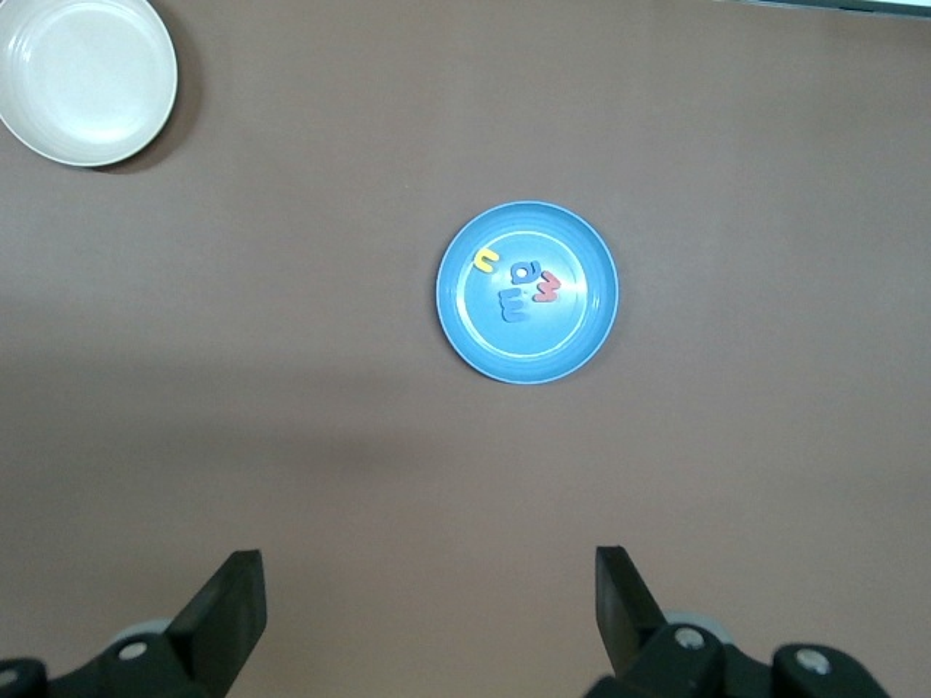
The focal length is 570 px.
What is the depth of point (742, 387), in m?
0.643
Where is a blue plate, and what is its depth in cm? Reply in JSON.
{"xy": [528, 290], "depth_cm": 62.6}
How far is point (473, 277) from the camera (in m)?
0.623
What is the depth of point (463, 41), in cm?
61.1
